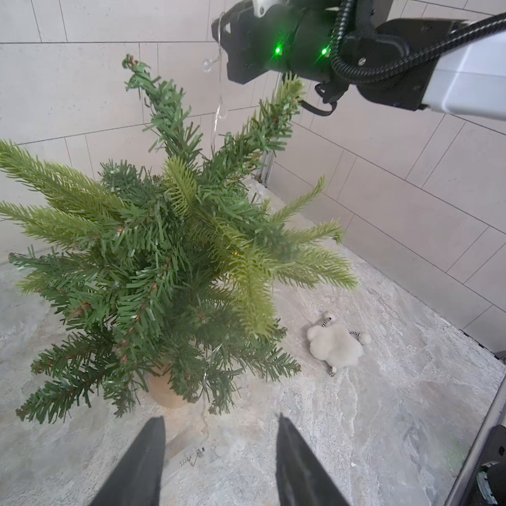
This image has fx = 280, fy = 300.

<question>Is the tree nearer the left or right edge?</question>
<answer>Left.</answer>
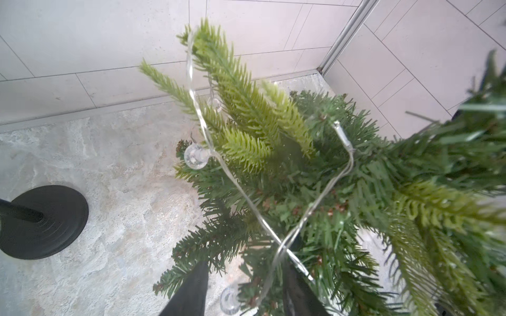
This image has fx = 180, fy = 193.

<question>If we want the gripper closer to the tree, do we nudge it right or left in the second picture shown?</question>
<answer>Right.</answer>
